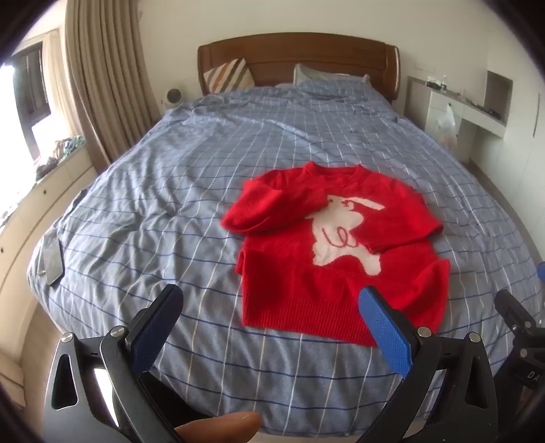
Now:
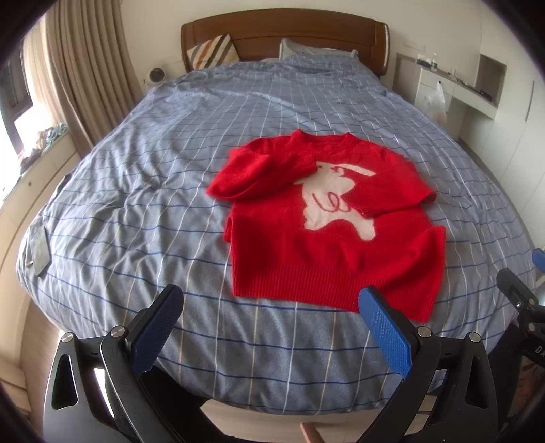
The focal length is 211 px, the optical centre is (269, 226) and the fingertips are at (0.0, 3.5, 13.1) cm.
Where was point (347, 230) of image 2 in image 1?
[354, 266]
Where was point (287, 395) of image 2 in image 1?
[288, 418]
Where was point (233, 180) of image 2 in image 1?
[246, 214]
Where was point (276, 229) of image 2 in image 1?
[286, 263]
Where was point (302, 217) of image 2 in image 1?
[311, 253]
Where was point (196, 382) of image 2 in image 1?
[202, 401]
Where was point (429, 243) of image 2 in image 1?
[433, 277]
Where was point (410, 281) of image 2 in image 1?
[412, 314]
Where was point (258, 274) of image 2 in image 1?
[267, 306]
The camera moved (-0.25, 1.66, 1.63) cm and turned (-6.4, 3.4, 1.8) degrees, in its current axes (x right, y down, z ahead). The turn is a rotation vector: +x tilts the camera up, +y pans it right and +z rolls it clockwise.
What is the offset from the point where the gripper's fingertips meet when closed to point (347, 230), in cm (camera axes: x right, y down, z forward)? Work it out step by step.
Same point in image 1: (354, 266)
Lens distortion: small
Corrected for the turn = (354, 266) rotated by (6.4, -3.4, -1.8) degrees = (340, 239)
Parallax in y = 239 - 230 = 9 px, too small to triangulate
Depth by eye ≈ 29.9 cm
Right of the camera ≈ 11.7 cm
Down from the camera ≈ 0.6 cm
Offset = (right, down, depth) - fingertips = (11.7, 0.6, 29.9) - (0.0, 3.5, 13.1) = (11.7, -2.9, 16.8) cm
If I closed now, would that point be between the fingertips? no
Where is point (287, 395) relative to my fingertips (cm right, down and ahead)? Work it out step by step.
Same point in image 1: (288, 418)
Lens distortion: too large to triangulate
Depth by eye ≈ 20.8 cm
Right of the camera ≈ 2.3 cm
Down from the camera ≈ 22.1 cm
Offset = (right, down, depth) - fingertips = (2.3, 22.1, 20.8) - (0.0, 3.5, 13.1) = (2.3, 18.6, 7.7) cm
If I closed now, would that point be between the fingertips? no
